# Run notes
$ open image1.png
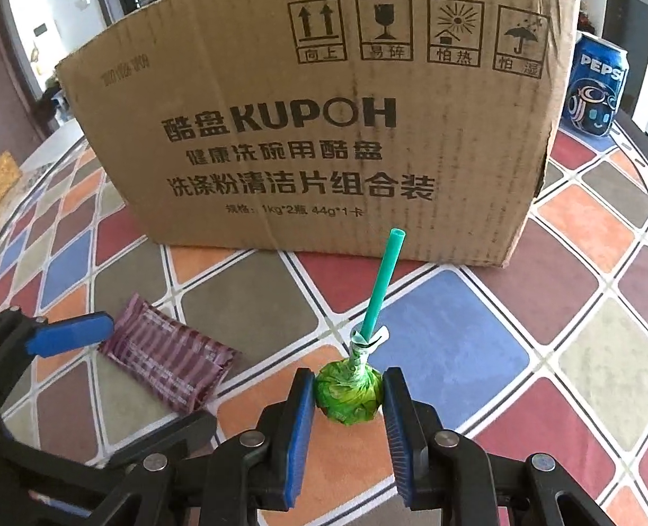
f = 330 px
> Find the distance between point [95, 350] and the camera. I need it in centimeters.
17 centimeters
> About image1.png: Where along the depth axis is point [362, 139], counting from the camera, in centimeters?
12 centimeters
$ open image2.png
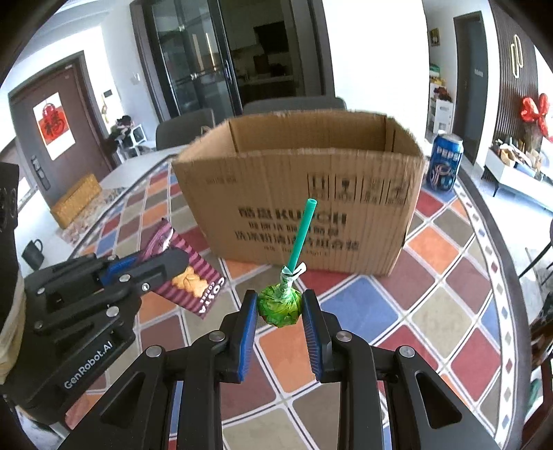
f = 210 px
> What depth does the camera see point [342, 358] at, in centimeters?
7 centimeters
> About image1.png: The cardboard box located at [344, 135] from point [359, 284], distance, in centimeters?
8 centimeters
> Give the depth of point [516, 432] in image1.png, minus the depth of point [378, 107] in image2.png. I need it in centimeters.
-90 centimeters
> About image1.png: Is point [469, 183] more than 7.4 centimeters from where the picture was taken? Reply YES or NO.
YES
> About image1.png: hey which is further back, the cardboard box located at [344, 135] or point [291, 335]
point [291, 335]
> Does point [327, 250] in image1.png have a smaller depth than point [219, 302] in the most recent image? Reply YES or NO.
YES
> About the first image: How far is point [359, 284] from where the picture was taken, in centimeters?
17 centimeters
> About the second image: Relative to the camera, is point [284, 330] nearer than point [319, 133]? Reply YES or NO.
YES
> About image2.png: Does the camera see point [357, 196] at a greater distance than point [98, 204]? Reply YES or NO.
NO
